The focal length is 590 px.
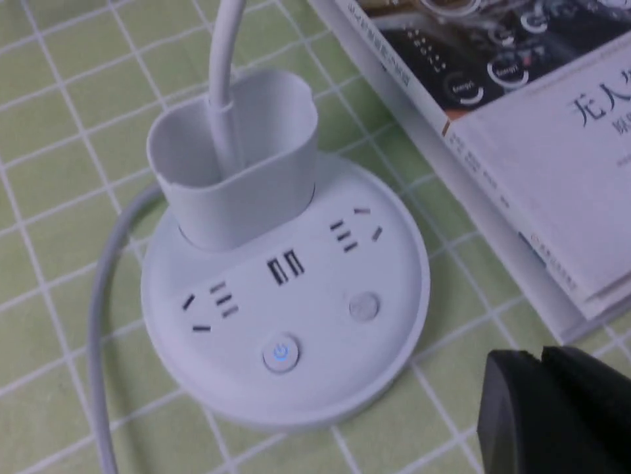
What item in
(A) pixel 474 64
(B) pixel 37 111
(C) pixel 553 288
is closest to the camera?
(C) pixel 553 288

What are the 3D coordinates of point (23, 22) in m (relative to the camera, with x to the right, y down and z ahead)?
(-0.181, -0.132, 0.369)

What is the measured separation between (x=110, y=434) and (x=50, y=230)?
112mm

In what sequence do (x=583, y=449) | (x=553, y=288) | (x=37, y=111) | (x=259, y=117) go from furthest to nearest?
(x=37, y=111)
(x=553, y=288)
(x=259, y=117)
(x=583, y=449)

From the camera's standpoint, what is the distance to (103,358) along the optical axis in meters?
0.28

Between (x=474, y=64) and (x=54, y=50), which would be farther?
(x=54, y=50)

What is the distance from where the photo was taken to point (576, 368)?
0.348ft

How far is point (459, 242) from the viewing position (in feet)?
1.00

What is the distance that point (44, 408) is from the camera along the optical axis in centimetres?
27.0

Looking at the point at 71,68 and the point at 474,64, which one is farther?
the point at 71,68

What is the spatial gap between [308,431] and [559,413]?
181 millimetres

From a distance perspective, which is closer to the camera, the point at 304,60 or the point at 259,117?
the point at 259,117

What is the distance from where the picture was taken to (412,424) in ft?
0.88

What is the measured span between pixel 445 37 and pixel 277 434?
0.22m

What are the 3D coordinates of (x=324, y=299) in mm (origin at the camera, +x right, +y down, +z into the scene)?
(4, 28, 263)

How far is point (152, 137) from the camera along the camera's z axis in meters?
0.23

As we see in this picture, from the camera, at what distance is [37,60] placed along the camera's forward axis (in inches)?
14.06

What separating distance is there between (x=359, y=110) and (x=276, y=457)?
19.3cm

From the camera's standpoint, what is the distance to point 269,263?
270 millimetres

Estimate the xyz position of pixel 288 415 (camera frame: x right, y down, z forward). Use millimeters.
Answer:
(-11, 73, 243)

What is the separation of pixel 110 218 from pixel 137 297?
0.157 feet

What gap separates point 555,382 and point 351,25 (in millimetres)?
298

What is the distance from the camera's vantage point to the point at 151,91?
34.8cm
